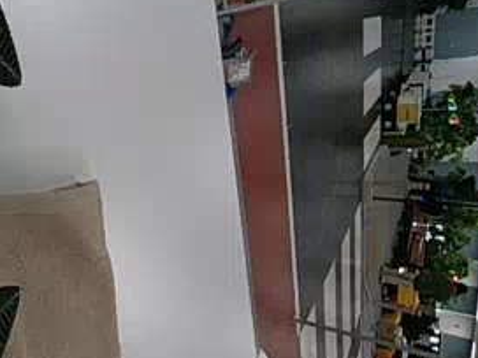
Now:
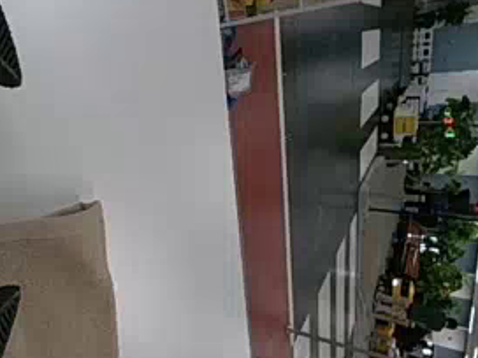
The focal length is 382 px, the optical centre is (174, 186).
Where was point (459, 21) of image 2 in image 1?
[462, 6]
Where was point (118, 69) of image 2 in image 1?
[112, 45]
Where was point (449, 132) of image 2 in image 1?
[453, 119]
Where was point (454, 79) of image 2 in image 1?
[457, 65]
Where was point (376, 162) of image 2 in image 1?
[380, 151]
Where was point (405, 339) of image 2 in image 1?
[411, 327]
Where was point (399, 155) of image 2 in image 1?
[403, 143]
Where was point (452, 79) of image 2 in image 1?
[456, 66]
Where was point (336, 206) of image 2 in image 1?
[340, 195]
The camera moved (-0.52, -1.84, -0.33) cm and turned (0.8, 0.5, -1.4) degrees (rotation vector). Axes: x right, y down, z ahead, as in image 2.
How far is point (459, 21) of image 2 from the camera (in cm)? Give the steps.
In image 1: (462, 6)
Lens distortion: small
Without the rotation = (462, 6) rotated by (-0.8, -0.5, 1.4) degrees = (459, 21)
Disparity in x = 459 - 459 = 0 px, too small to triangulate
Estimated depth ≈ 1108.6 cm
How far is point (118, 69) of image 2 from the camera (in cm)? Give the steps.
In image 1: (112, 45)
Lens distortion: small
Without the rotation = (112, 45) rotated by (-0.8, -0.5, 1.4) degrees = (112, 49)
Disparity in y = 49 - 69 = -20 px
Pixels from centre = 49 - 186 = -137 px
Depth = (focal length * move down - pixels from centre * move ahead) / disparity = (382 * (-1.84) - (-137) * (-0.33)) / (-20) = (-702.88 - 45.21) / (-20) = -748.09 / (-20) = 37.4 cm
